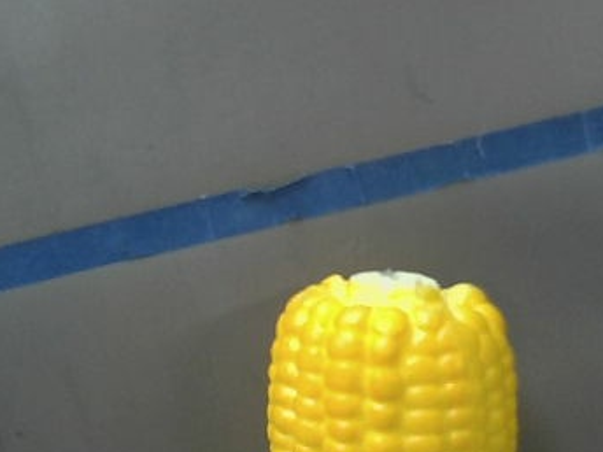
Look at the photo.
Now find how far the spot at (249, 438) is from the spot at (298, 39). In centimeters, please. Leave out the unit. 9.5
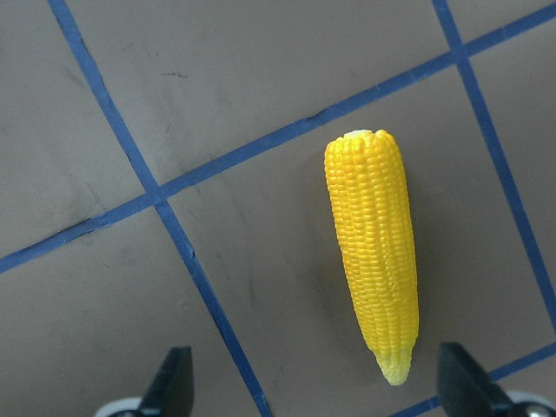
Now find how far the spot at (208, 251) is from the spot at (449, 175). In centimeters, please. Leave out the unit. 18.8
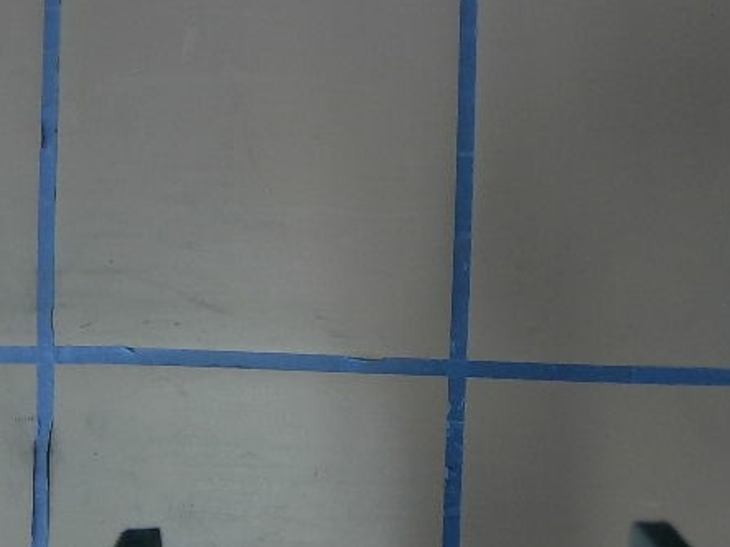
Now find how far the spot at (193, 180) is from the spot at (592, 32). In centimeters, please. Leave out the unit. 24.1
